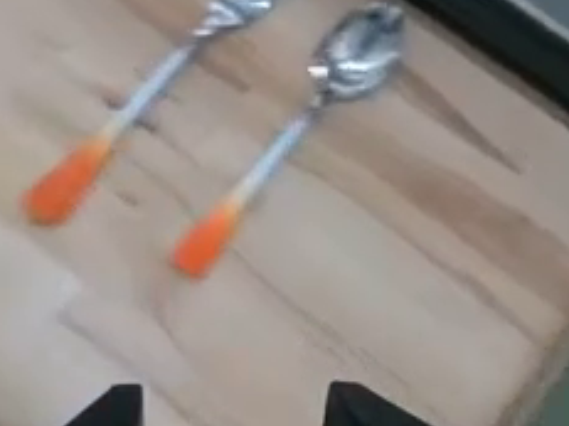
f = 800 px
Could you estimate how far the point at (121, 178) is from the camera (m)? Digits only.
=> 0.370
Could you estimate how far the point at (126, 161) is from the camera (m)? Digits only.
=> 0.374
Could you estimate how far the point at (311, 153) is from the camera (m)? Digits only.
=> 0.398
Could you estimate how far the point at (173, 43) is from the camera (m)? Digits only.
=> 0.405
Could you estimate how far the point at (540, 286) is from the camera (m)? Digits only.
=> 0.397
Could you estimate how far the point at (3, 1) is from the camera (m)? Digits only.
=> 0.393
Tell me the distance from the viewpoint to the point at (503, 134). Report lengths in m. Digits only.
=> 0.426
